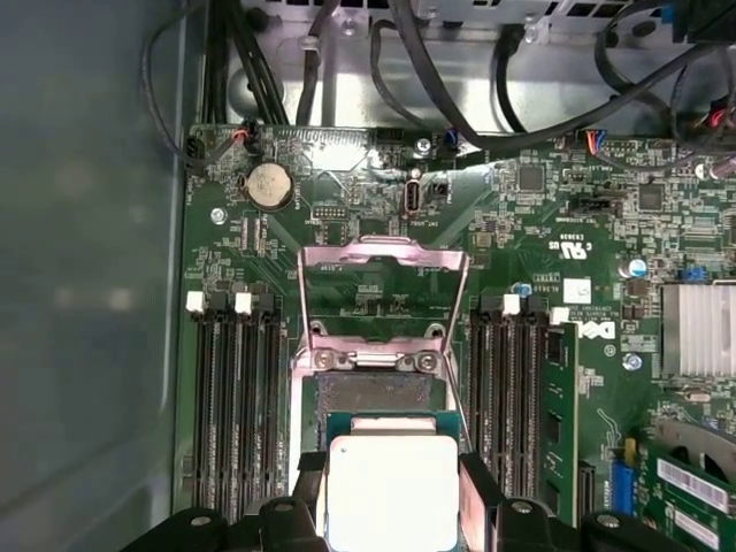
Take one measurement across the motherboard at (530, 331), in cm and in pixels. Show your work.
Physical span: about 25.0 cm
Endpoints: (180, 319), (727, 338)
Span in the image = sqrt((727 - 180)^2 + (338 - 319)^2) = 547 px
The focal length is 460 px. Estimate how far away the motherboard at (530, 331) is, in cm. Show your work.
Distance from the camera = focal length * physical span / span in the image = 460 * 25.0 / 547 = 21.0 cm
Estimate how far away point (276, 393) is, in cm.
20.7
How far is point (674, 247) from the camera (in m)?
0.22
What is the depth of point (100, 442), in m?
0.15
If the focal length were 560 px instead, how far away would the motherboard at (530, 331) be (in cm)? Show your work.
Distance from the camera = focal length * physical span / span in the image = 560 * 25.0 / 547 = 25.6 cm
